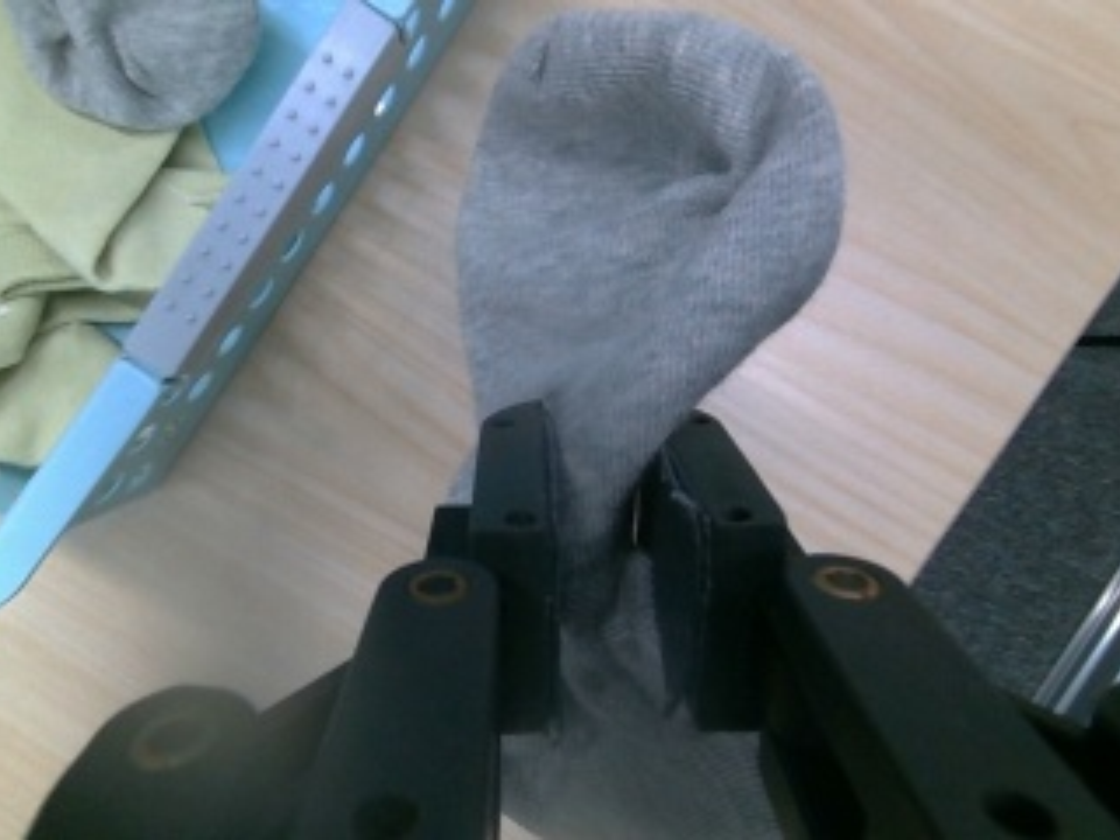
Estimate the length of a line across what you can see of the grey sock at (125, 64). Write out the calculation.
Real span ≈ 5.9 cm
Endpoints: (29, 64), (246, 64)
Span in the image = 246 − 29 = 217 px
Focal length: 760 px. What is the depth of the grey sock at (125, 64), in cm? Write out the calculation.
Distance = focal length × real span / span in the image = 760 × 5.9 / 217 = 20.7 cm
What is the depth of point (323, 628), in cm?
23.2
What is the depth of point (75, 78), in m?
0.200
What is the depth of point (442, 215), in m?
0.222
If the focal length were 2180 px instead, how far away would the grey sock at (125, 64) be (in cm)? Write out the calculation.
Distance = focal length × real span / span in the image = 2180 × 5.9 / 217 = 59.3 cm
